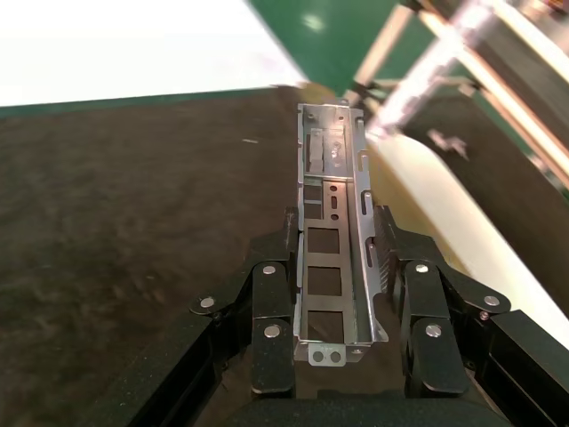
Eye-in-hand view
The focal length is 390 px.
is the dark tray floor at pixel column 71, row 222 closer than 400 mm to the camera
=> Yes
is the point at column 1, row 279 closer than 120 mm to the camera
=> No
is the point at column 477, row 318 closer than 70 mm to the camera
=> No
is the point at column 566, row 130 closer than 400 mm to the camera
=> No
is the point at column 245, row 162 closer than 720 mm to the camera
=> Yes
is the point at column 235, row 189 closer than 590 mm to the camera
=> Yes
